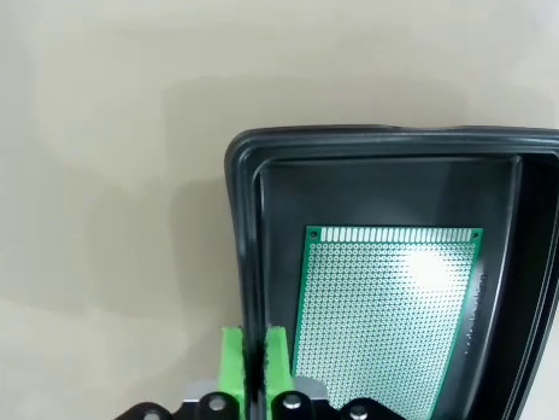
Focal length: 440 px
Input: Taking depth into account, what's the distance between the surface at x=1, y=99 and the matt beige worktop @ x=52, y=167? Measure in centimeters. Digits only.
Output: 3.2
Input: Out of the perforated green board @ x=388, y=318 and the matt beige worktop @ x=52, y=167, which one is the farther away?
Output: perforated green board
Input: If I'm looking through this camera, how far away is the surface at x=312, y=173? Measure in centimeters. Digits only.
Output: 15.2
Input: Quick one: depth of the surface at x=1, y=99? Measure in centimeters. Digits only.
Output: 13.0
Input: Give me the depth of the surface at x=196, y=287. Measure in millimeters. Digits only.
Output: 163
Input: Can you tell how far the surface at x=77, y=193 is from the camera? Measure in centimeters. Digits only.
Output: 14.5
